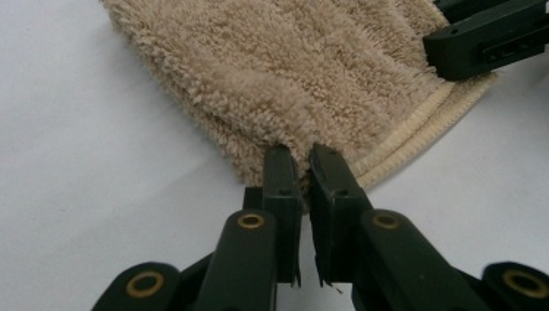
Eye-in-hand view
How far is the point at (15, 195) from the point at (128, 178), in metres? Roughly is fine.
0.03 m
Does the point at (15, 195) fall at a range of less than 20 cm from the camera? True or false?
true
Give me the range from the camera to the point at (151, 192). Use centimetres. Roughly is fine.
11 cm
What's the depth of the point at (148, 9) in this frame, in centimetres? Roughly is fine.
10 cm
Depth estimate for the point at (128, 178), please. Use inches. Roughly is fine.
4 in
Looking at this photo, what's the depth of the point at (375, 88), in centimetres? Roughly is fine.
12 cm
